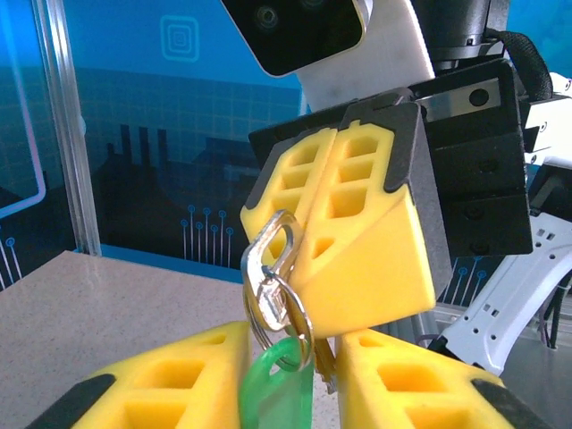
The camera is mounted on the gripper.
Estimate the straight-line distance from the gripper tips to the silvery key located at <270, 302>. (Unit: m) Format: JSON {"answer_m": 0.028}
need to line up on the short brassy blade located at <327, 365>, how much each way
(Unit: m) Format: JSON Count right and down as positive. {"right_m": 0.010, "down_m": 0.002}
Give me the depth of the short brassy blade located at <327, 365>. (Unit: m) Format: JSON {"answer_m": 0.089}
